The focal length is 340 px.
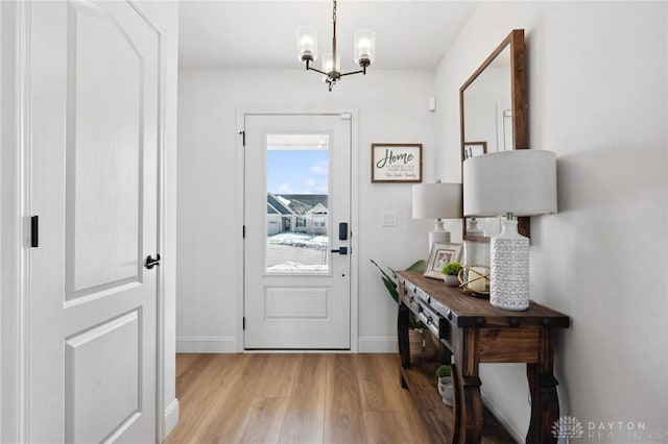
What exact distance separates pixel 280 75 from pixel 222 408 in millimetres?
2633

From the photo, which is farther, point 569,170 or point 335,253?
point 335,253

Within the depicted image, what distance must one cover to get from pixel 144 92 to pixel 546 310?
6.67 feet

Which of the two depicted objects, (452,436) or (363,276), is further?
(363,276)

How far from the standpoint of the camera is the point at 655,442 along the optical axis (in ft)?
3.22

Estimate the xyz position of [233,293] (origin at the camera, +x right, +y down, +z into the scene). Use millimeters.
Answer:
(-892, 633, 3031)

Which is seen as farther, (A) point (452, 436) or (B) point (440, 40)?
(B) point (440, 40)

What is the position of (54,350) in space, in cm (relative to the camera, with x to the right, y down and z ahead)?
(-92, 43, 113)

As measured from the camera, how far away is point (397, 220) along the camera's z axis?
3.05 metres

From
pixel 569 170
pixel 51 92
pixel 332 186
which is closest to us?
pixel 51 92

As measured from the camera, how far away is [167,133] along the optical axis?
187cm

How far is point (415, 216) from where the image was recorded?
7.90 ft

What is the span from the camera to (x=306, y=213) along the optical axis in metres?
3.04

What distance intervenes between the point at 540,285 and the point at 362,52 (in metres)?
1.42

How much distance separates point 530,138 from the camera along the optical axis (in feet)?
5.28

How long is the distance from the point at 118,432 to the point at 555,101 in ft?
7.57

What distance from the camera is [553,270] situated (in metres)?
1.43

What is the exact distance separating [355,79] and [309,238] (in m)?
1.47

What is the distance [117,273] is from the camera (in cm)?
144

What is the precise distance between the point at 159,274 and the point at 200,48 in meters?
1.90

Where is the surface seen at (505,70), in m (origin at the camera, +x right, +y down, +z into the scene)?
(0.88, -0.78, 1.75)

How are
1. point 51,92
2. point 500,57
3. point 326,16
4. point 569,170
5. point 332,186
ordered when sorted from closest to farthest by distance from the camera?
1. point 51,92
2. point 569,170
3. point 500,57
4. point 326,16
5. point 332,186

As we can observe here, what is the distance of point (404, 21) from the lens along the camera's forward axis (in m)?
2.35
